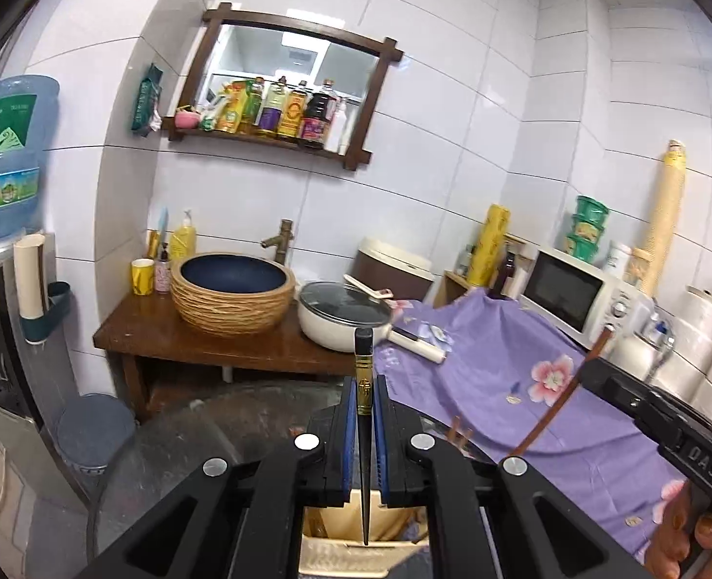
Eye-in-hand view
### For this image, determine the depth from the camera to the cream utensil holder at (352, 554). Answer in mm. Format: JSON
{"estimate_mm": 226}

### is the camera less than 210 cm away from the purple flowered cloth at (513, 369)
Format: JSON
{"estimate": true}

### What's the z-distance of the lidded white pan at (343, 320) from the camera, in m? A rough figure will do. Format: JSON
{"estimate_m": 0.79}

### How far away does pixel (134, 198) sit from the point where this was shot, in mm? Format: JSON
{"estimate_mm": 750}

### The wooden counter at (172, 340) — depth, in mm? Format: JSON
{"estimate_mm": 683}

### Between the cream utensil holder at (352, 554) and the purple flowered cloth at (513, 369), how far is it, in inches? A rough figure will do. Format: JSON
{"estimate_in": 32}

